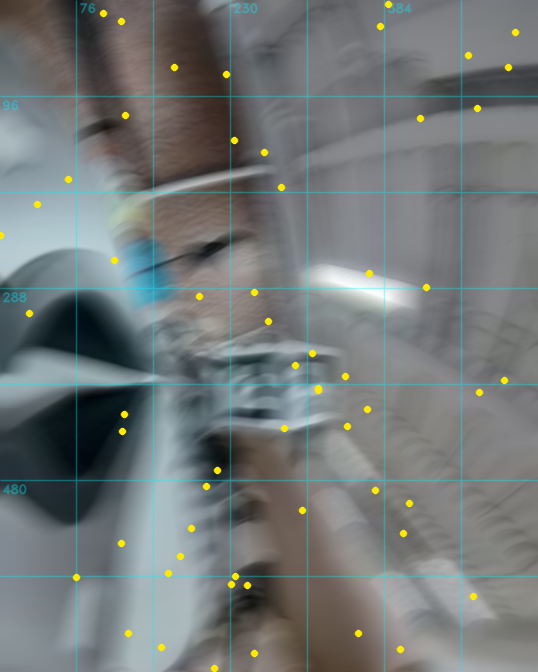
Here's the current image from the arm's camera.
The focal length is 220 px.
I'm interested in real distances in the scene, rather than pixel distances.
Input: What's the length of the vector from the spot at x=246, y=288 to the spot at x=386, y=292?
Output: 1.98 metres
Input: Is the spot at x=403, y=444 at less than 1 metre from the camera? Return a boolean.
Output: False
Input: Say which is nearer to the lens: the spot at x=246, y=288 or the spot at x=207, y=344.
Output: The spot at x=207, y=344
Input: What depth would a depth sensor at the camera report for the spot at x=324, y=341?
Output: 4.01 metres
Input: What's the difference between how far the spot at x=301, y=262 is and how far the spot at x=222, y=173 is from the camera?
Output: 0.69 metres
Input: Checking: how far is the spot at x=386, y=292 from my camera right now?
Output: 1.67 metres
